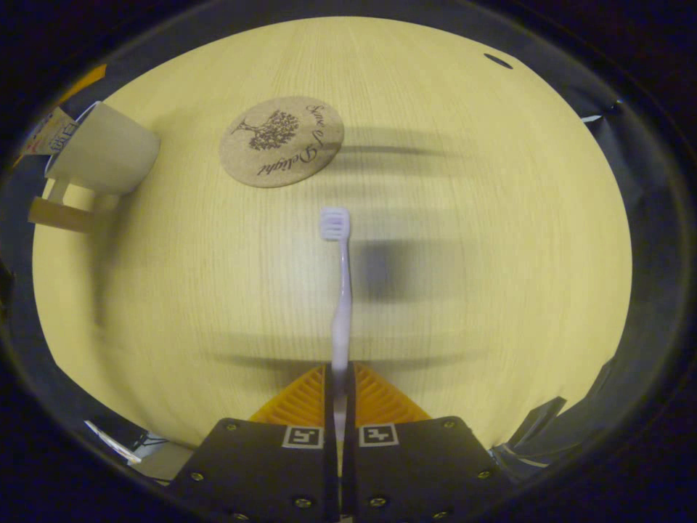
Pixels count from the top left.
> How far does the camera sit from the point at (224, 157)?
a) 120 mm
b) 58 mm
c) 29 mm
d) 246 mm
a
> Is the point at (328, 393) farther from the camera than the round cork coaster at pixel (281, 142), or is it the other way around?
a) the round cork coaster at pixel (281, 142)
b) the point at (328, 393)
a
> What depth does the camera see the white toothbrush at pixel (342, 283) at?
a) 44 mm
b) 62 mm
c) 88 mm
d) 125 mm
d
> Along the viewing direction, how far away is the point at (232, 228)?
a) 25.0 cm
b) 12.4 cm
b
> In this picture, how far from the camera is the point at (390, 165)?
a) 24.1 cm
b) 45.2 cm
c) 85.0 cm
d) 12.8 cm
d
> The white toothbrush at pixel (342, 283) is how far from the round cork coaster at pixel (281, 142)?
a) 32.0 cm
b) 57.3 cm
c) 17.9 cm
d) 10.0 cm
d
